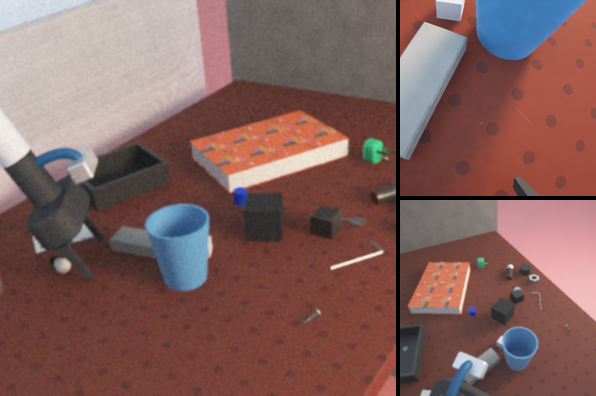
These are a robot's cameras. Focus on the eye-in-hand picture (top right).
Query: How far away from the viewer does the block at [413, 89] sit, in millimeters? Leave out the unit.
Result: 115
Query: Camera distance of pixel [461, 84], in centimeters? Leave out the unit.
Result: 14.4
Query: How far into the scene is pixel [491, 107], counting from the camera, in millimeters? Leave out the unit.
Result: 144
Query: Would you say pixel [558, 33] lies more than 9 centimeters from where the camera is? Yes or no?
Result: yes
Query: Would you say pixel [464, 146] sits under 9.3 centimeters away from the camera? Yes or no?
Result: no
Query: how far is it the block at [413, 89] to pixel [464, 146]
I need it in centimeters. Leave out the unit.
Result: 5.1
